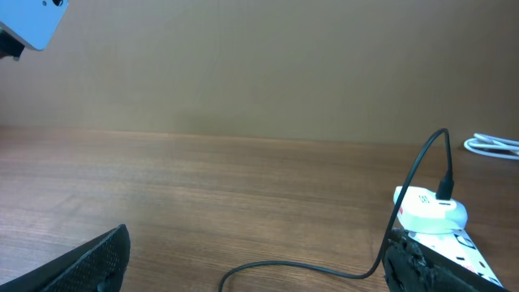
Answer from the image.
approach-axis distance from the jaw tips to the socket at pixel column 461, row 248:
15.0 cm
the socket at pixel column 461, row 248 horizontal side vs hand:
right
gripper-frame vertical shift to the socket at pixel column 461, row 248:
15.8 cm down
